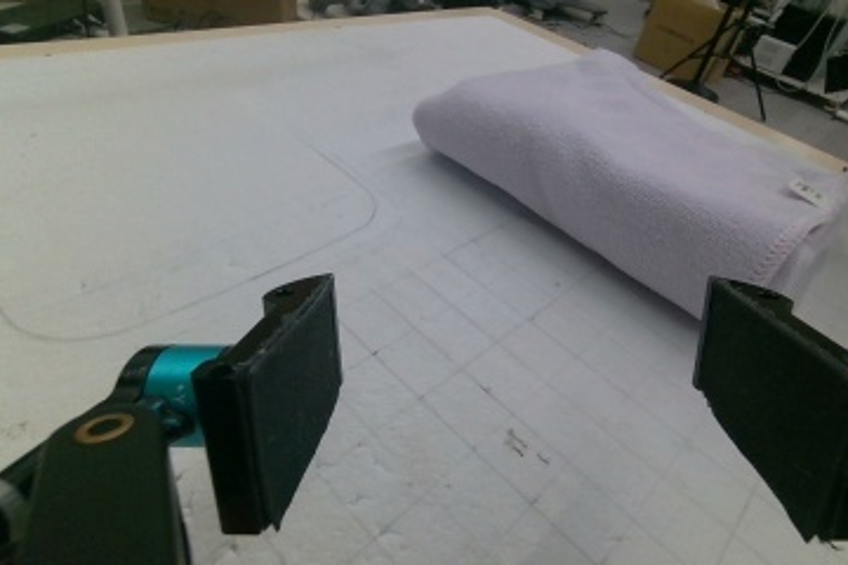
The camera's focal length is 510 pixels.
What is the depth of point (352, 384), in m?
0.17
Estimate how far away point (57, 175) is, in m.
0.22
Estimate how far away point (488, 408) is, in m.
0.17
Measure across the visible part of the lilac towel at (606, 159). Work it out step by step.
Real size ≈ 18.0 cm
Edges: (459, 83), (808, 264)
Size in the image = √((808 - 459)² + (264 - 83)²) = 393 px
